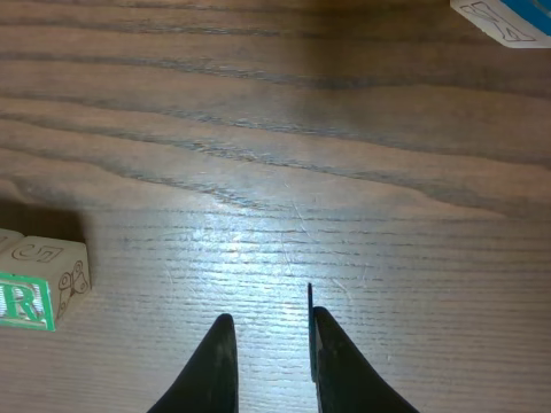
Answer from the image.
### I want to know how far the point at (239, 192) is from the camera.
Approx. 15.8 centimetres

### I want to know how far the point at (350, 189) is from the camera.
Approx. 15.4 centimetres

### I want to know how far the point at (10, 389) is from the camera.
Approx. 21.7 centimetres

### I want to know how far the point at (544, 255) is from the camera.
Approx. 16.0 centimetres

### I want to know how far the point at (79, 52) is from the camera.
Approx. 13.9 centimetres

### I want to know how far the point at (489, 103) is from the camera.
Approx. 13.8 centimetres

